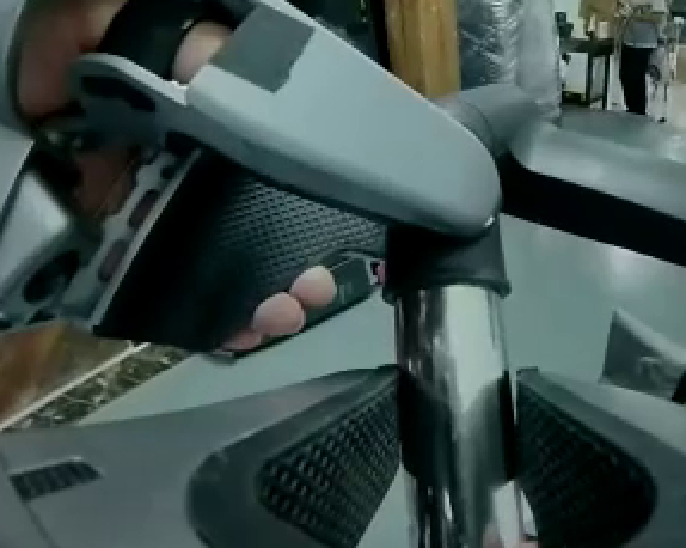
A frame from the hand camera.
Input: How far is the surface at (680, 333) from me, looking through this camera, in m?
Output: 0.65
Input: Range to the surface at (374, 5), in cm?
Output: 132
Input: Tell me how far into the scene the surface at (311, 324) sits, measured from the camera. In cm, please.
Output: 109
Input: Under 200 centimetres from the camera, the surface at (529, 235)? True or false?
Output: True.
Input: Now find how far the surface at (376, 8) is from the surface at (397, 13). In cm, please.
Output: 61
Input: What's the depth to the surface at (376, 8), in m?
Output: 1.32
